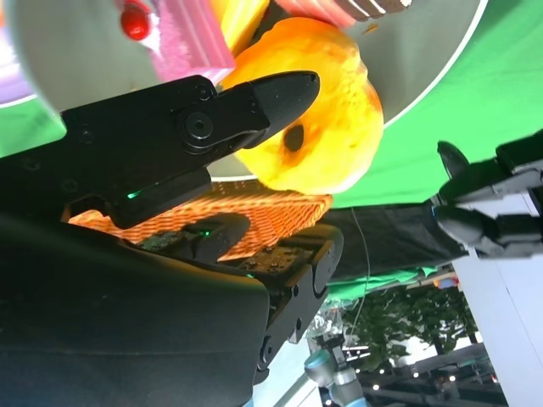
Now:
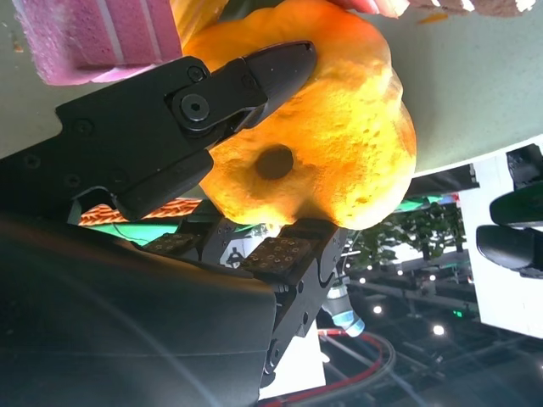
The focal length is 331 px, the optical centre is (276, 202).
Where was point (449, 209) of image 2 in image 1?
[452, 295]
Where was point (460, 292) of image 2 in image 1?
[486, 394]
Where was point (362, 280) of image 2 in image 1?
[376, 386]
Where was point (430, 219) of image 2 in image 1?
[435, 307]
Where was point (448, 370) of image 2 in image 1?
out of view
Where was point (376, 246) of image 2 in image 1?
[384, 341]
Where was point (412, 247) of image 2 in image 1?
[423, 340]
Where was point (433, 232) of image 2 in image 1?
[442, 322]
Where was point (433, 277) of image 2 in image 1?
[453, 378]
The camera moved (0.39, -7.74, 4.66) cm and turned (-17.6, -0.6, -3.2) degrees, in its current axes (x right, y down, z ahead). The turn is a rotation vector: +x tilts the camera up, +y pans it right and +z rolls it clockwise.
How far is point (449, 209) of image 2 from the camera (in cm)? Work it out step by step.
Same point in image 1: (452, 295)
Lens distortion: small
Without the rotation = (452, 295) rotated by (17.6, 0.6, 3.2) degrees = (447, 201)
Parallax in y = 201 - 209 = -8 px, too small to triangulate
Depth ≈ 424.2 cm
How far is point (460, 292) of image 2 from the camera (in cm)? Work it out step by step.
Same point in image 1: (486, 394)
Lens distortion: small
Without the rotation = (486, 394) rotated by (17.6, 0.6, 3.2) degrees = (458, 286)
Parallax in y = 286 - 292 = -6 px, too small to triangulate
Depth ≈ 577.1 cm
